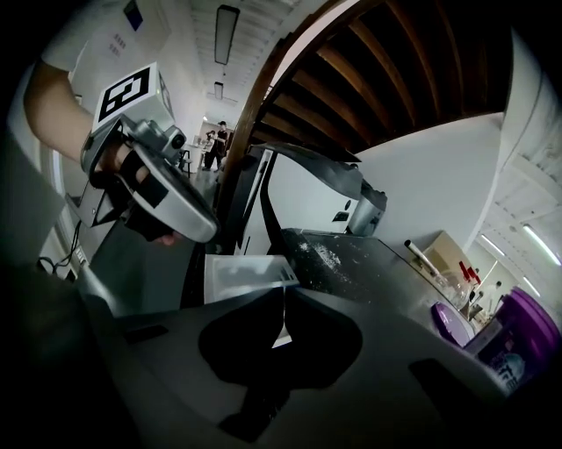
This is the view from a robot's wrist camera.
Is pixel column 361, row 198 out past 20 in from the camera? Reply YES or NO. YES
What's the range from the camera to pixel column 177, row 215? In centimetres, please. 9.0
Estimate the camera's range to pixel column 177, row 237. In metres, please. 0.123
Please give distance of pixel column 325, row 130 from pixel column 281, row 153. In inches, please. 43.9
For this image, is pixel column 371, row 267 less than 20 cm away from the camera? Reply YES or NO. NO
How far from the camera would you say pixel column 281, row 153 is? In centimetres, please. 52.3
